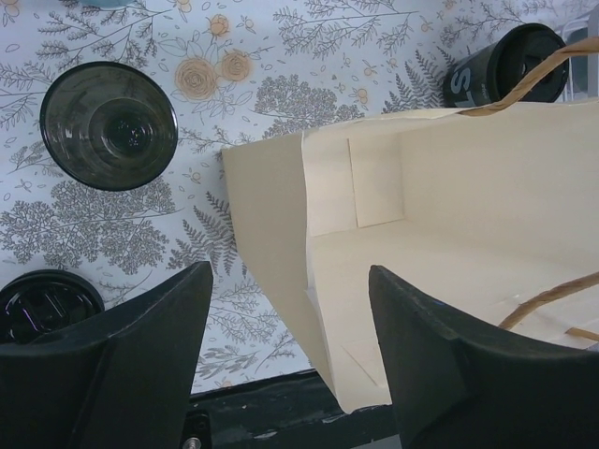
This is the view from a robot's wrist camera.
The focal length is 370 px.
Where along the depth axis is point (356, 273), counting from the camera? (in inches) 12.2 inches
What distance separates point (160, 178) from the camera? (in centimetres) 36.0 centimetres
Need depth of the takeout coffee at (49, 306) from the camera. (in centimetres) 33.0 centimetres
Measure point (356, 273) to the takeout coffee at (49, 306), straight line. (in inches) 10.9 inches
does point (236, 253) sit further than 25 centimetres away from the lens yes
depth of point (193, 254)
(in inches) 15.1 inches
